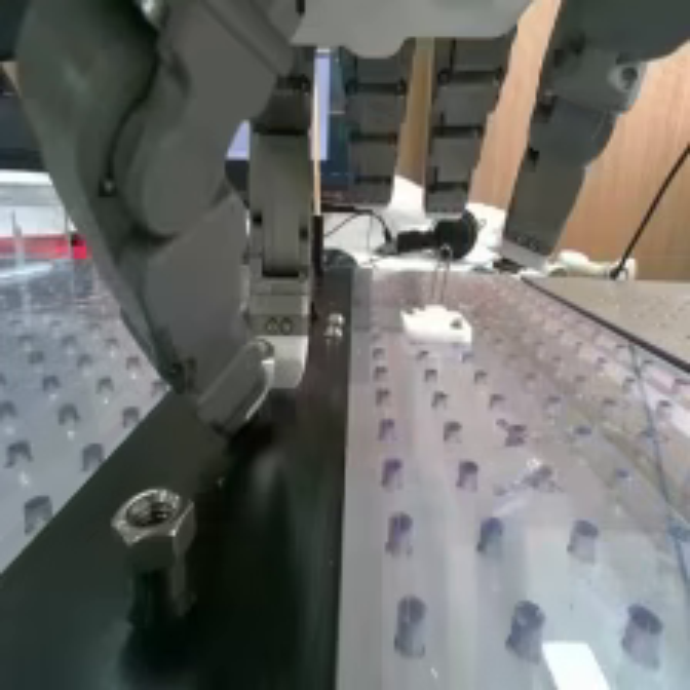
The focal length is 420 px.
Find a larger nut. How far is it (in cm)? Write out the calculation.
Pixel: (155, 528)
Edge pixels: (142, 493), (176, 562)
Span in pixels = √((176 - 142)² + (562 - 493)²) = 77 px
True span ≈ 1.3 cm
Distance from the camera = focal length × true span / span in pixels = 420 × 1.3 / 77 = 7.1 cm
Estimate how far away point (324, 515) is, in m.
0.102
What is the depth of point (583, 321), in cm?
30.0
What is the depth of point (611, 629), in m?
0.086
